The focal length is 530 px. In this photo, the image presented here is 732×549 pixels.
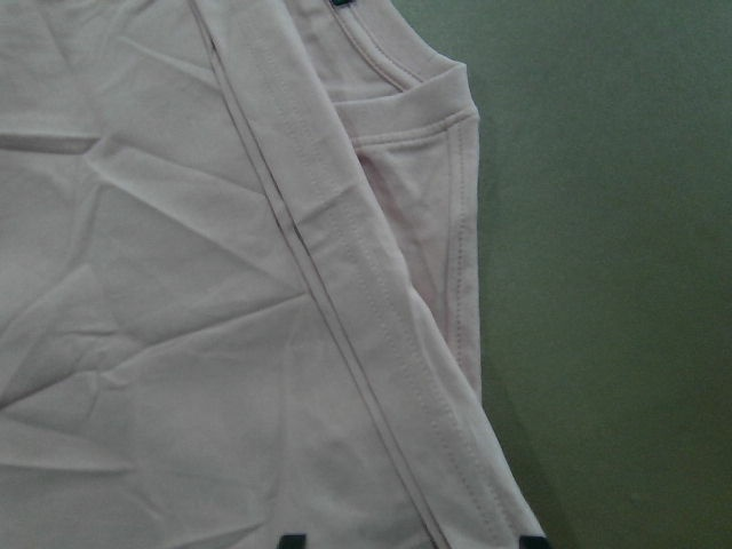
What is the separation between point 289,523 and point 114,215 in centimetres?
12.8

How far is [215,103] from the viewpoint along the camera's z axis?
21.1 centimetres

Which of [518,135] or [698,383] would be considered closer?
[698,383]

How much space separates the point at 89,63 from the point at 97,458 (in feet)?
0.512

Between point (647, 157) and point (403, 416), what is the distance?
0.134m

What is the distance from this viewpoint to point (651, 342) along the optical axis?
182 millimetres

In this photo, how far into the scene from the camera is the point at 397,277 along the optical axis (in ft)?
0.603

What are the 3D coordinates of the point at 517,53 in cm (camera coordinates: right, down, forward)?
(6.1, -8.9, 21.4)

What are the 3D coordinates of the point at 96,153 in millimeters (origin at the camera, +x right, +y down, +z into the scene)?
(-106, -47, 207)

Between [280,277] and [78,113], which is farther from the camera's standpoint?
[78,113]

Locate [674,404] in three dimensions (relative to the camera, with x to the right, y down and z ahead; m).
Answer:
(0.103, 0.044, 0.177)

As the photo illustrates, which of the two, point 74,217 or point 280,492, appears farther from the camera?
point 74,217

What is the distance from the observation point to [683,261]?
0.621 feet

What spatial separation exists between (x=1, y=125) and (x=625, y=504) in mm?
269

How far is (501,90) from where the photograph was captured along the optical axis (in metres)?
0.210

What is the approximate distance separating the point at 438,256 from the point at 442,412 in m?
0.055

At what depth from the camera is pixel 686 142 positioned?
20.2 cm

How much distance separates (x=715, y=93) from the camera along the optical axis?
207mm

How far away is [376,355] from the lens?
0.183 meters

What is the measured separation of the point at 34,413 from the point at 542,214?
0.194 metres

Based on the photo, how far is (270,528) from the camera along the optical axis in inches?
6.70
